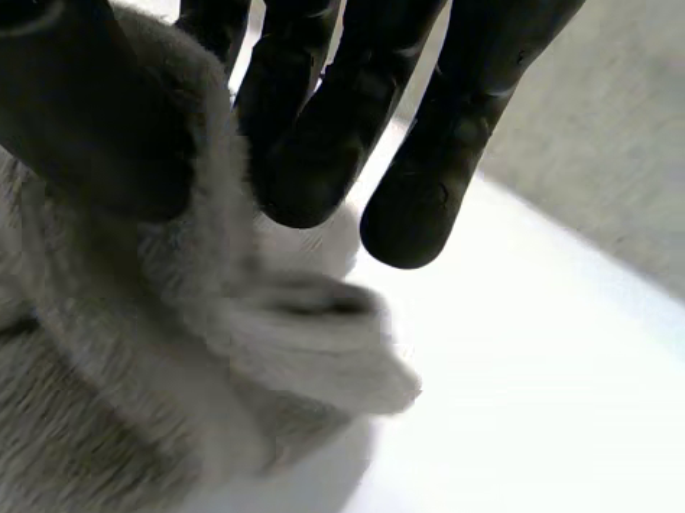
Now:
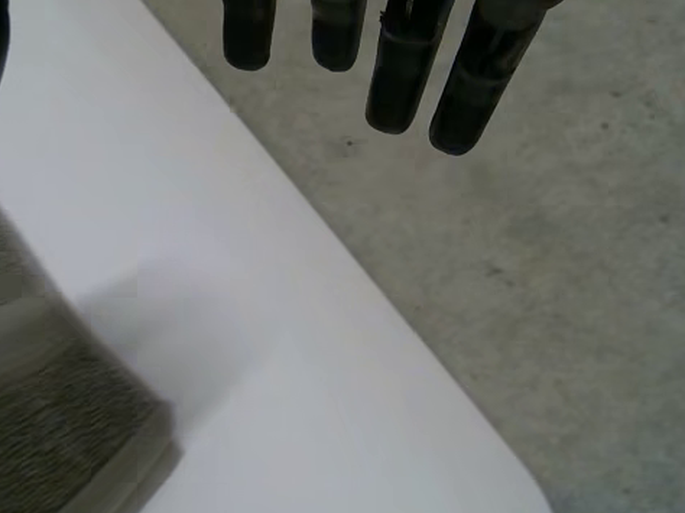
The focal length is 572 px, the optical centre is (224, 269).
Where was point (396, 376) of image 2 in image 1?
[625, 310]
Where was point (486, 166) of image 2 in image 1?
[665, 59]
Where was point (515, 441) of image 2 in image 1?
out of view
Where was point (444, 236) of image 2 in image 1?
[632, 150]
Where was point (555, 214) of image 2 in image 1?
out of view
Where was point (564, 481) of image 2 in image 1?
out of view
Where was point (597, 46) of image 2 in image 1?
out of view
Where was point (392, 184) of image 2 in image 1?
[553, 114]
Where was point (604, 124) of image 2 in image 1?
out of view
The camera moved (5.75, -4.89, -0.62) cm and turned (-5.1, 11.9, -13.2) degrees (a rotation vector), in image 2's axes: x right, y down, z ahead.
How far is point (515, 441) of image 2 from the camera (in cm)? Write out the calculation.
Same point in image 1: out of view, so can't triangulate
Depth by eye: about 61.9 cm
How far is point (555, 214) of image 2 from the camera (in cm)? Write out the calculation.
Same point in image 1: out of view, so can't triangulate
Depth by eye: about 54.7 cm
